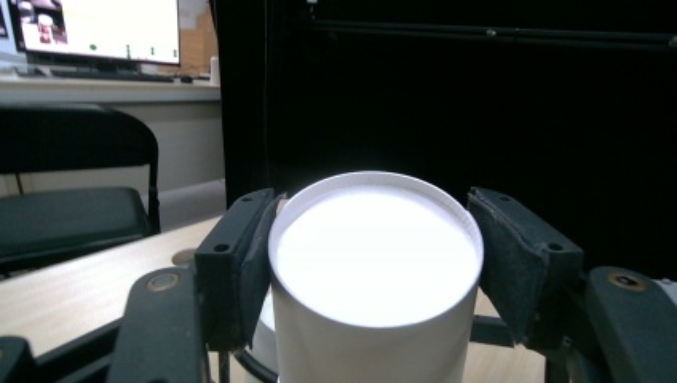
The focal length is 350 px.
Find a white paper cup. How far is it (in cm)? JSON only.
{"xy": [376, 272], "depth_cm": 8.3}
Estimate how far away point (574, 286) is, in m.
0.070
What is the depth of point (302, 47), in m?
1.349
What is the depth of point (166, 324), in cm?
5.6
